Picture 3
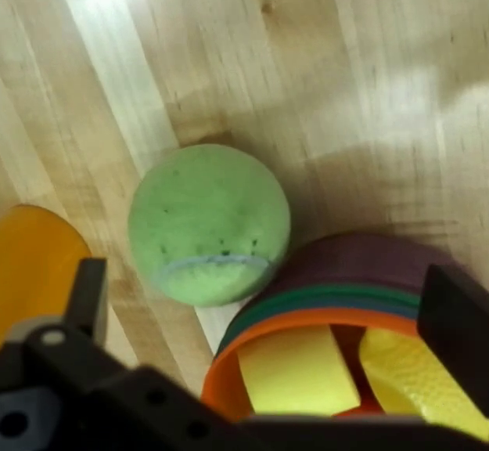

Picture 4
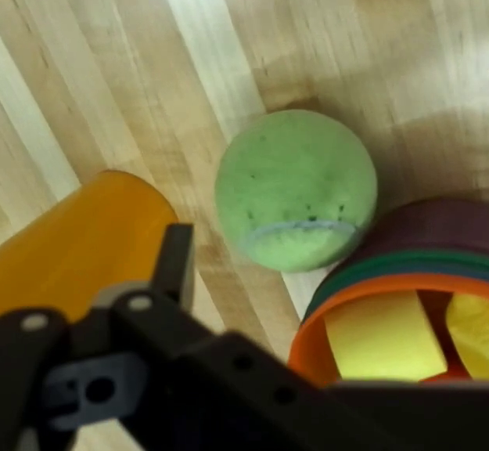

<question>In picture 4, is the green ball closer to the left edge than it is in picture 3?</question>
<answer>no</answer>
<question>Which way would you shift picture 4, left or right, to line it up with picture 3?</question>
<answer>left</answer>
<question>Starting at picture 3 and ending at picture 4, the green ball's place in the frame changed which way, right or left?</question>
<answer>right</answer>
